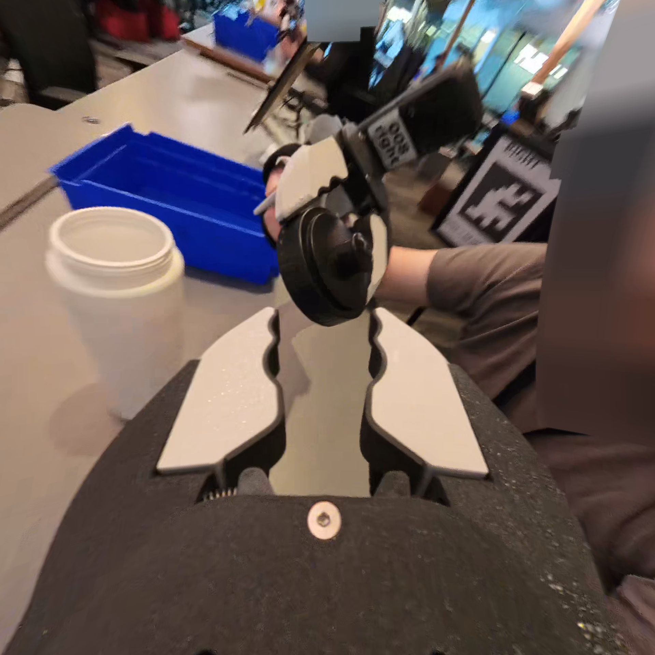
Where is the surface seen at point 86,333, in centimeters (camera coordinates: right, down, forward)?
(-16.3, 0.4, 18.6)

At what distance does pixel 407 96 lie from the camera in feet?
0.651

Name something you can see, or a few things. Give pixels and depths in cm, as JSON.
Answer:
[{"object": "open white bottle", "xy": [115, 283], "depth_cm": 16.1}, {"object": "table", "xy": [35, 354], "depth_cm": 29.0}]

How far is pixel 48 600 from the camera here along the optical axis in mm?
43

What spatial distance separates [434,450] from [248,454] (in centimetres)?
4.4

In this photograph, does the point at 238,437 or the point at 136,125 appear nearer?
the point at 238,437

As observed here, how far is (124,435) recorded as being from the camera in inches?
2.65

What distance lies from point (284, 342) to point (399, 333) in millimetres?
326

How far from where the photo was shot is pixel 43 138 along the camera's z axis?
1.697 ft

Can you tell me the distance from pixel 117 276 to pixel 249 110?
132.6 centimetres

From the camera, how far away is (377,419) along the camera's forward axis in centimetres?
7.3

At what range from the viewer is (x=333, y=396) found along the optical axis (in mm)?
390

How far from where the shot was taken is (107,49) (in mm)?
2856

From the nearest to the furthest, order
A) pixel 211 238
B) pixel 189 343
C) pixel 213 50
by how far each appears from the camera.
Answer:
pixel 189 343 → pixel 211 238 → pixel 213 50

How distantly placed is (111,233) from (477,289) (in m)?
0.438

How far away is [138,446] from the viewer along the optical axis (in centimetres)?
6.5

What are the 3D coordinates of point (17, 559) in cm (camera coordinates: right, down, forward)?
(-22.8, 17.1, 20.2)

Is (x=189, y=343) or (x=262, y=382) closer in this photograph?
(x=262, y=382)
